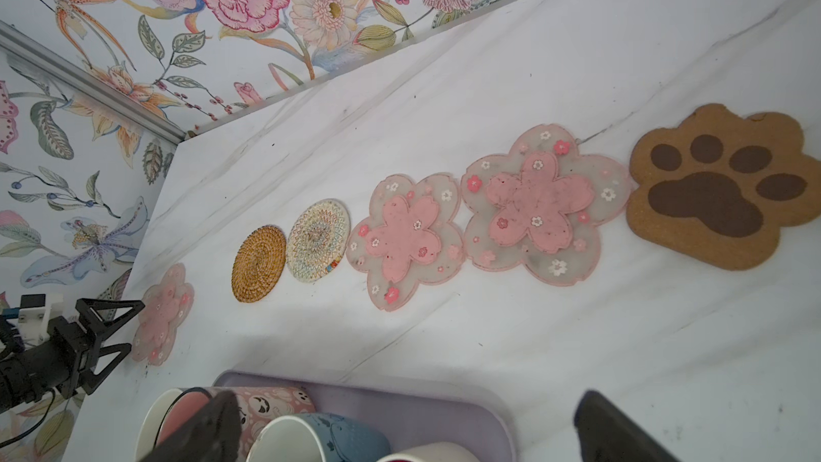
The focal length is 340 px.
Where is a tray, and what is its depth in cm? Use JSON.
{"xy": [415, 419], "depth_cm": 30.4}
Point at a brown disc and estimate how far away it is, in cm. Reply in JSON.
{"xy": [259, 263], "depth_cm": 49.7}
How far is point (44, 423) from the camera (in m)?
0.605
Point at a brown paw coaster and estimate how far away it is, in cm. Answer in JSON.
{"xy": [730, 182], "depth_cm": 25.5}
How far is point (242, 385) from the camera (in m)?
0.419
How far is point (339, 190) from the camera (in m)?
0.470
